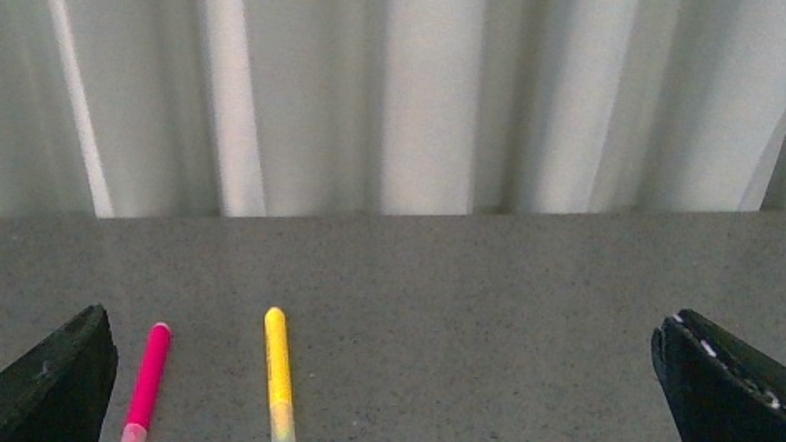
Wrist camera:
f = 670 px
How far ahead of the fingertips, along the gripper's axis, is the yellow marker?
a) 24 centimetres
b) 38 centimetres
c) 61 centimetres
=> a)
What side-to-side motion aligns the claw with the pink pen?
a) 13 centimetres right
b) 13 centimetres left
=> b)
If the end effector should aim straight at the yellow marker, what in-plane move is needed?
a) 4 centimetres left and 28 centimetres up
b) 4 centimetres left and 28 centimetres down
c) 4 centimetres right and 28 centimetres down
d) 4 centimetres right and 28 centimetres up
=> b)
